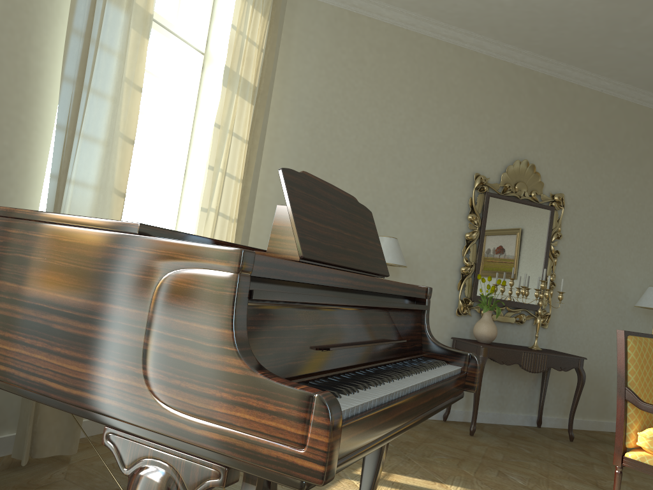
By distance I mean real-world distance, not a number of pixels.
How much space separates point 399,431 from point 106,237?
92cm

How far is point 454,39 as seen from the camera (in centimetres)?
530

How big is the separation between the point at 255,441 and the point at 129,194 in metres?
3.13

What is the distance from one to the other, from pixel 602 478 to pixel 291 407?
155 inches

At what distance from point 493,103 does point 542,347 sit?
96.6 inches

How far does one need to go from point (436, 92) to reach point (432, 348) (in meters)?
3.47

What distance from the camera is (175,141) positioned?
4.22 m

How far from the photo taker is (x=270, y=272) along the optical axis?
125 cm

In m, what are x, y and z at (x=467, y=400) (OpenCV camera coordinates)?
(1.33, 1.47, 5.35)

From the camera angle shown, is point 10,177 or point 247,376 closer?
point 247,376

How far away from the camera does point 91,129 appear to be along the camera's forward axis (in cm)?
296

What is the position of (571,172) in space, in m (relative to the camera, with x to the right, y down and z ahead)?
(2.51, -0.74, 5.78)

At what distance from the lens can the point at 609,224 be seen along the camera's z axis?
5943 millimetres

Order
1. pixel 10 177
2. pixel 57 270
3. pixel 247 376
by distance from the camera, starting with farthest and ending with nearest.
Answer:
pixel 10 177 → pixel 57 270 → pixel 247 376

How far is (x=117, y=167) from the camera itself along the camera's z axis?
3038mm

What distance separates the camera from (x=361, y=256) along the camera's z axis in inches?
75.9

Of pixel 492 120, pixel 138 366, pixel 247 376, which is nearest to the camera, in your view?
pixel 247 376

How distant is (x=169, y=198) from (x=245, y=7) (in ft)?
4.83

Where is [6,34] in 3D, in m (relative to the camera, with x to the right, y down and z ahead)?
(-1.50, -0.99, 2.65)

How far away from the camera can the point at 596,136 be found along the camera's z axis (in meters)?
5.90

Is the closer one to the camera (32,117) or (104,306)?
(104,306)

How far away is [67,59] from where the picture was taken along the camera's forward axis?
2774mm

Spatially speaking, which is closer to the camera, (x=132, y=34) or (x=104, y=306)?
(x=104, y=306)
